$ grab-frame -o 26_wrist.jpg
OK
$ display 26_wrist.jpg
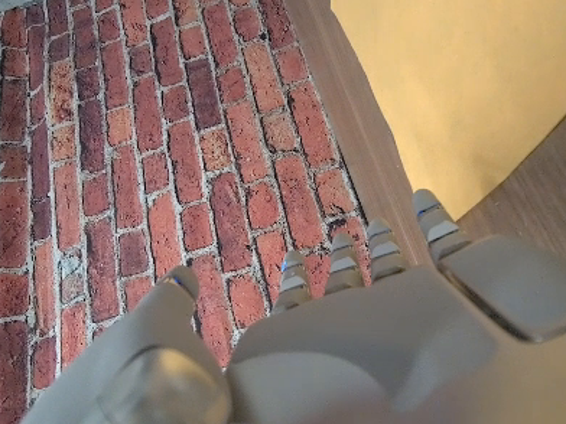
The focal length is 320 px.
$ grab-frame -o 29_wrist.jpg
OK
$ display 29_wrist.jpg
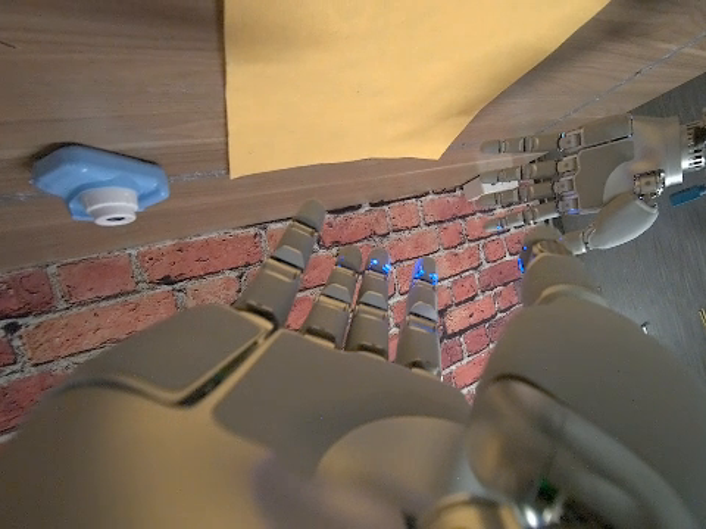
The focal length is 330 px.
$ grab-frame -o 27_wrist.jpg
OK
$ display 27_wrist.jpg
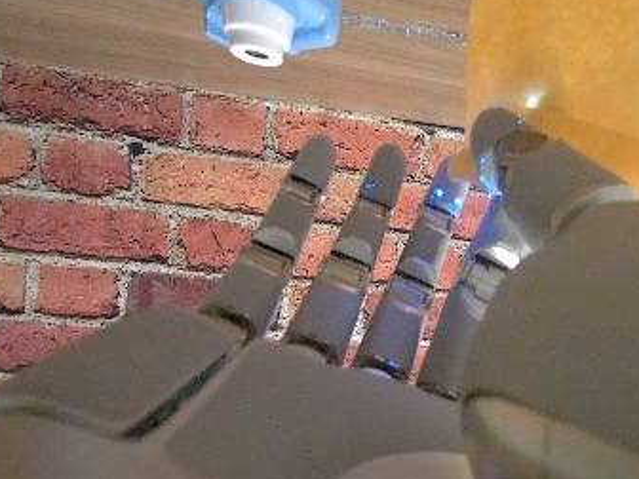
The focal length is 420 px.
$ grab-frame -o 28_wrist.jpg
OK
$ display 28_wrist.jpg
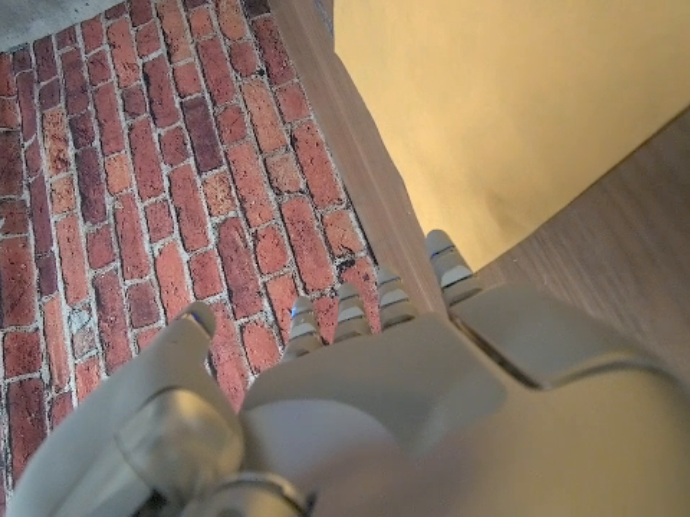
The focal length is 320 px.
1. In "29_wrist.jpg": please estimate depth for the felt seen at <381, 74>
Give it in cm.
28.2 cm
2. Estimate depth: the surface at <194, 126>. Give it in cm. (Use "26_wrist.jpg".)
70.6 cm
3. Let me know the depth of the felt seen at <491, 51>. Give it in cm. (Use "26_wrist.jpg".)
16.7 cm
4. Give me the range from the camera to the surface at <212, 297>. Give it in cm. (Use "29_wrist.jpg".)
62.2 cm
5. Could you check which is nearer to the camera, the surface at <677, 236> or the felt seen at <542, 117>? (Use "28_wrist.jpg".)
the surface at <677, 236>
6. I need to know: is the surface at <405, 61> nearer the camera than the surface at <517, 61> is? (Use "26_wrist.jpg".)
nope
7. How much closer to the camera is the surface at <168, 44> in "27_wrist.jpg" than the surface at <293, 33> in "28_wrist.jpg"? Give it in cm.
18.3 cm
